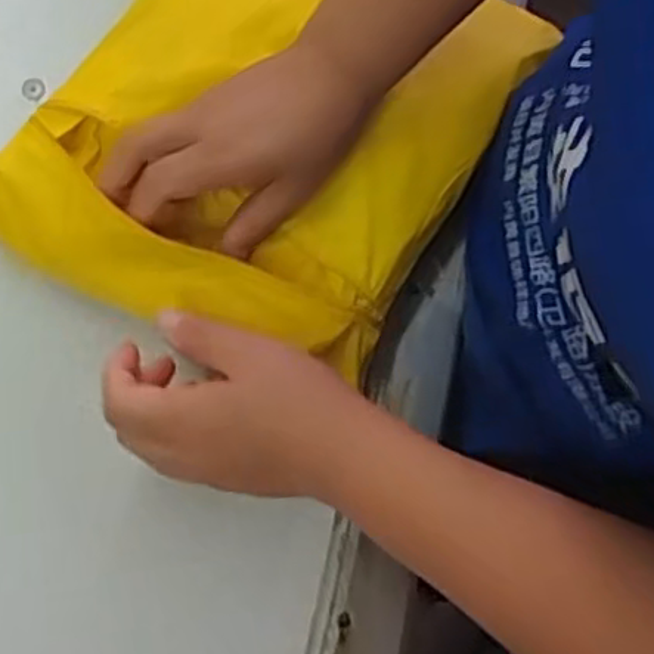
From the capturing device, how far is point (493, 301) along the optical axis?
1.597 feet

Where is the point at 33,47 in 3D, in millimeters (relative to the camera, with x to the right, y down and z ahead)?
(-190, -180, 526)

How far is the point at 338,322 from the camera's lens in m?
0.464

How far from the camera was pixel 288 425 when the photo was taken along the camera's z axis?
1.328 ft

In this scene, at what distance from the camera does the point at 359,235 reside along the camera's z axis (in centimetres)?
47.6

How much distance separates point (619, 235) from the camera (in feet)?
1.006

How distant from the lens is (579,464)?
487 millimetres

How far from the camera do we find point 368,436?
0.405 m

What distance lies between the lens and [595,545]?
379 millimetres

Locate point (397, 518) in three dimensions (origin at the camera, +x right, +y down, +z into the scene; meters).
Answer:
(0.026, 0.077, 0.397)

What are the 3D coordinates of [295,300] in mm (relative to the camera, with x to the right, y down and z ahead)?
(-17, -15, 460)

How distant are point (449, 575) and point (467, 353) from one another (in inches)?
6.70

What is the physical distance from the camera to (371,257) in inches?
18.79
